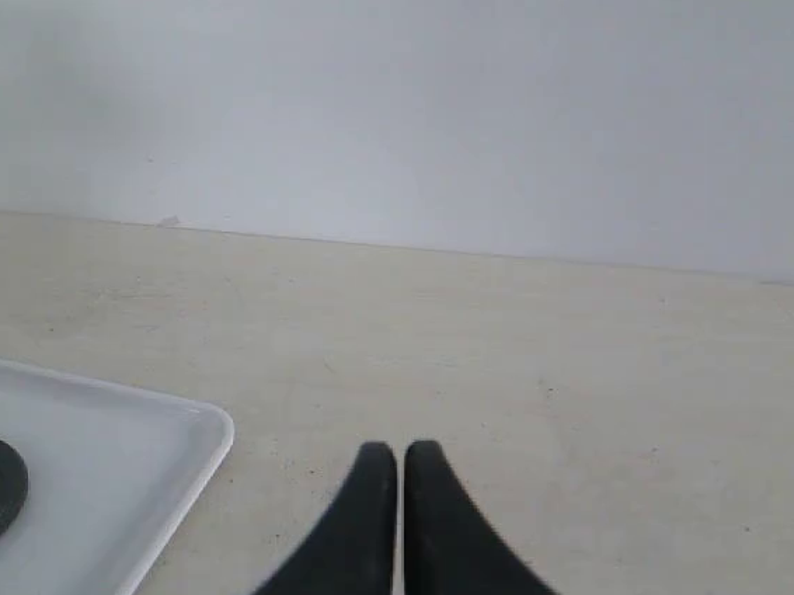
how far is the white tray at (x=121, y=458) away from the gripper tips
Options: 136.8 cm | 31.3 cm | 65.4 cm
31.3 cm
